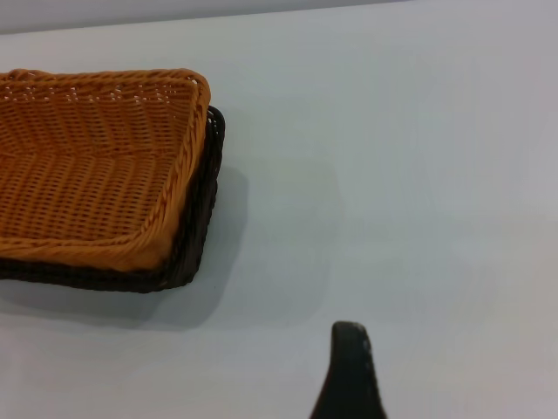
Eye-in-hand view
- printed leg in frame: No
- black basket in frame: Yes
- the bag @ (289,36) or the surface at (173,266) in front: Not in frame
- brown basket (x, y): (88,175)
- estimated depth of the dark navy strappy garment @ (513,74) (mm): Not in the image
